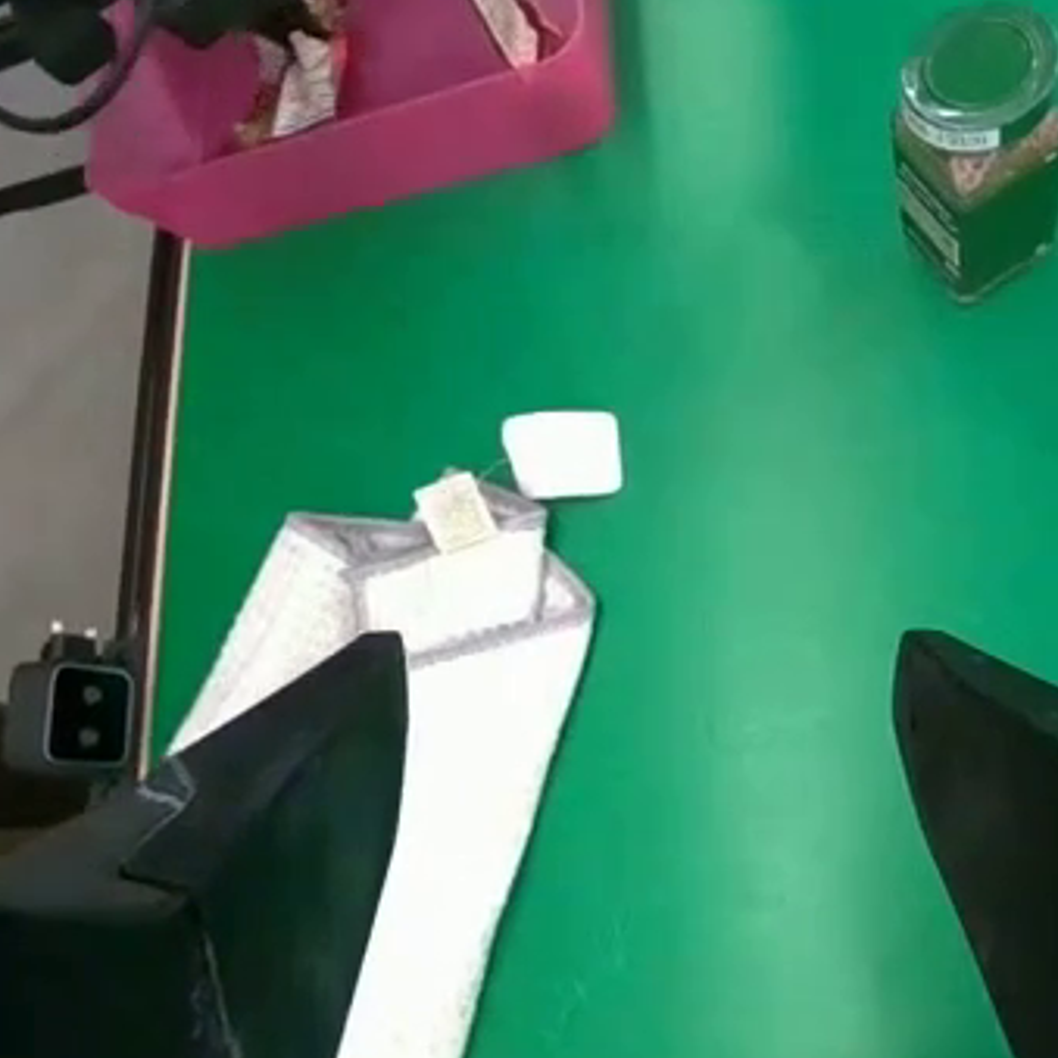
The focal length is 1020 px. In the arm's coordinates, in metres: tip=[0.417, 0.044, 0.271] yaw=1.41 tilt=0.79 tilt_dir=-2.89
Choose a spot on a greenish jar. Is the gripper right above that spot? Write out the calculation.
Greenish jar: pixel (981, 117)
Where the gripper would land: (910, 816)
Gap right in the picture: about 0.051 m
Gap up in the picture: about 0.188 m
Picture right, in the arm's axes = (cos(yaw), sin(yaw)) = (cos(1.41), sin(1.41)) = (0.160, 0.987)
Picture up, in the arm's axes = (-sin(yaw), cos(yaw)) = (-0.987, 0.160)
Move = gap right * picture right + gap up * picture up = 0.051 * (0.160, 0.987) + 0.188 * (-0.987, 0.160) = (-0.177, 0.080) m
Target = tip + move = (0.417, 0.044) + (-0.177, 0.080) = (0.240, 0.124) m
Length of the move = sqrt((-0.177)^2 + 0.080^2) = 0.194 m
Lined up (within 0.02 m)? 0.194 >= 0.02, so no
